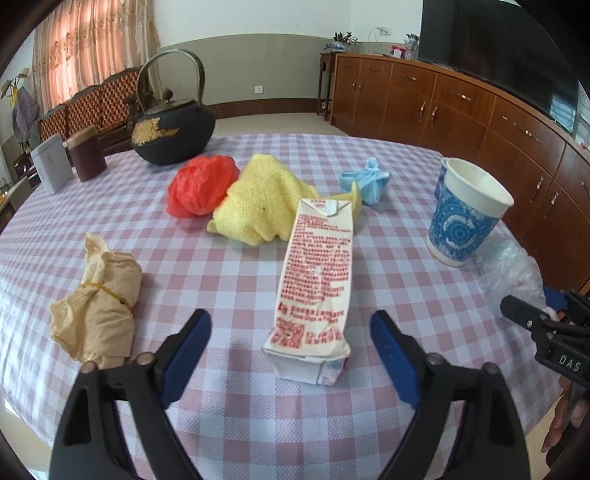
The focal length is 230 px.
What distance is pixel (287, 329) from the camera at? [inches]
Roughly 3.5 inches
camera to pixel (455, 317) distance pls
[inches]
Roughly 5.5 inches
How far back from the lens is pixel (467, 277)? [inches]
Roughly 6.5 inches
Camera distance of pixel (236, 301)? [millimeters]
Roughly 153 millimeters
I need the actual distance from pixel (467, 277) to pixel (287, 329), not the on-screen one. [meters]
Roughly 0.188 meters
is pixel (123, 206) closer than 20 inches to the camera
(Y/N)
Y
